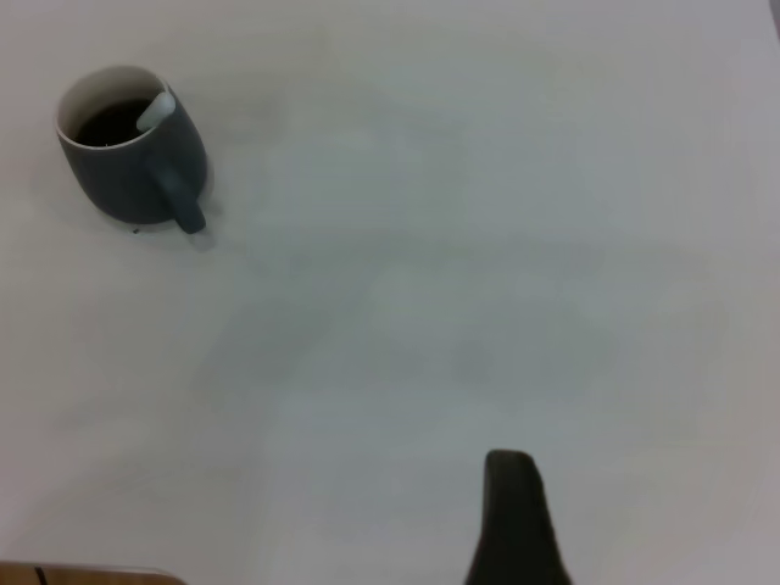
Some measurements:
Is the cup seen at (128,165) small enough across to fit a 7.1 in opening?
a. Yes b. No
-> a
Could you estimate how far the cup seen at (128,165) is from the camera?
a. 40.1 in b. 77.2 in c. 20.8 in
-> c
